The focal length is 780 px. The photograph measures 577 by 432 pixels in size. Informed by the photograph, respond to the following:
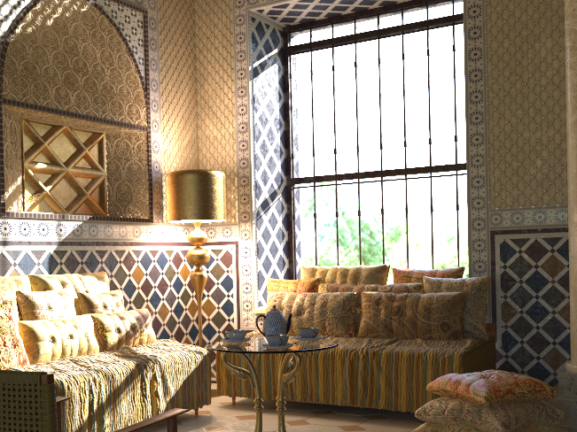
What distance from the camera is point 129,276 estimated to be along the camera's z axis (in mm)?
9401

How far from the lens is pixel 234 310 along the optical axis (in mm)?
10461

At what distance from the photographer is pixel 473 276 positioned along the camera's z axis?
29.5 feet

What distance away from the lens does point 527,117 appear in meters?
8.78

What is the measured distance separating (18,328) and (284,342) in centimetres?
254

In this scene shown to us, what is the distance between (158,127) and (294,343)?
4.54 meters

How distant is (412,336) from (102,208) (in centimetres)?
398

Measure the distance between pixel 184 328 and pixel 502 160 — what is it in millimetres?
4514

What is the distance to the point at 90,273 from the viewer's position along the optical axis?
8642mm

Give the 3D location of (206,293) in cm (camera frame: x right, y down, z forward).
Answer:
(-113, 107, 1069)

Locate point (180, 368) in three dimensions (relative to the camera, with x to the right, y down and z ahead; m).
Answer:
(-1.12, 1.58, 7.98)

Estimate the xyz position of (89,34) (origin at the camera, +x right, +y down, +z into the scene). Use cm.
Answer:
(-228, -208, 903)

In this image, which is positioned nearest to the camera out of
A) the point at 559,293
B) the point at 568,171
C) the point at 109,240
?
the point at 568,171

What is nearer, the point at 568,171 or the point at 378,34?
the point at 568,171

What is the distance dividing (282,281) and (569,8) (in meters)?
4.31

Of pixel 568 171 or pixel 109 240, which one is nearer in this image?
pixel 568 171

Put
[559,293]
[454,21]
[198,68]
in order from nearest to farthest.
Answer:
[559,293], [454,21], [198,68]

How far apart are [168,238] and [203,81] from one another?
7.45 ft

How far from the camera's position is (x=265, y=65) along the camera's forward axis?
10.9 metres

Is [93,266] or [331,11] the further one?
[331,11]

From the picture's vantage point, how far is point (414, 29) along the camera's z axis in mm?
10486

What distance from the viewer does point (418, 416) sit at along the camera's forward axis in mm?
6872

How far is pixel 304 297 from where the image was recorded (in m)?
9.18
